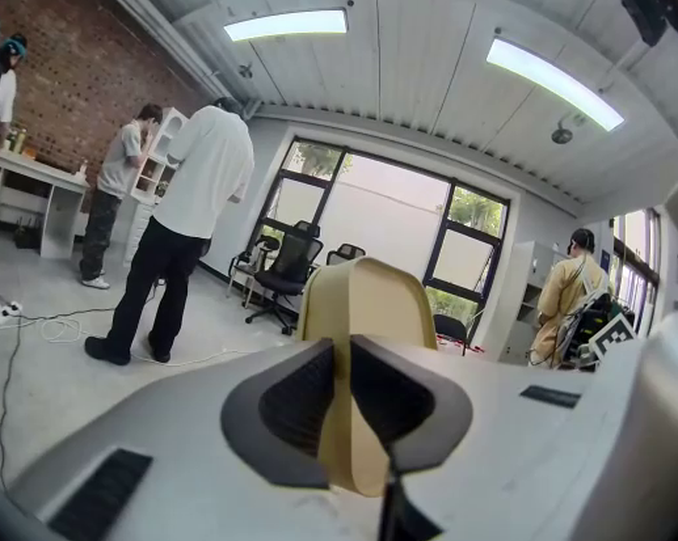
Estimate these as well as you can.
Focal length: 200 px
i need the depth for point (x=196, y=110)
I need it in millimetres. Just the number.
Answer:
1730
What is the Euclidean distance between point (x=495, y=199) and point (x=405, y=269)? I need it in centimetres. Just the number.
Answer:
165.6
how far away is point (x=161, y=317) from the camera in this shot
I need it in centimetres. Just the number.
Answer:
88.2
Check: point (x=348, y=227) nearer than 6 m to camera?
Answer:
yes
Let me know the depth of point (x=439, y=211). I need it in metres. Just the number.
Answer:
2.418
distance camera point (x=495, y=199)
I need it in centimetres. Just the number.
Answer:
226.5
